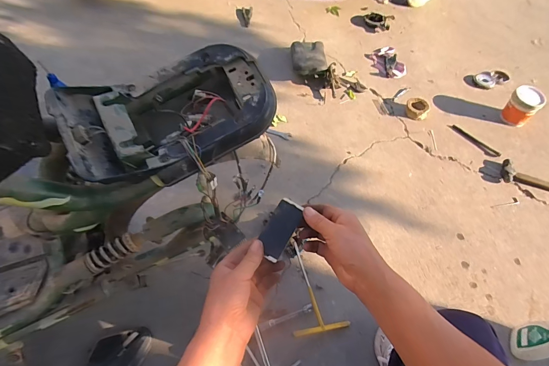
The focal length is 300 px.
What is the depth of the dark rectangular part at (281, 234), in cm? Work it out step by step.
Opposite edges: (300, 206), (264, 257)
Physical size ≈ 8.4 cm
Size in pixels = √((300 - 264)² + (257 - 206)²) = 62 px
Depth = focal length · physical size / size in pixels = 300 · 8.4 / 62 = 40.6 cm
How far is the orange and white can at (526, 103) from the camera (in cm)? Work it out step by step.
Opposite edges: (504, 122), (538, 89)
Physical size ≈ 20.3 cm
Size in pixels = √((538 - 504)² + (122 - 89)²) = 47 px
Depth = focal length · physical size / size in pixels = 300 · 20.3 / 47 = 129.6 cm
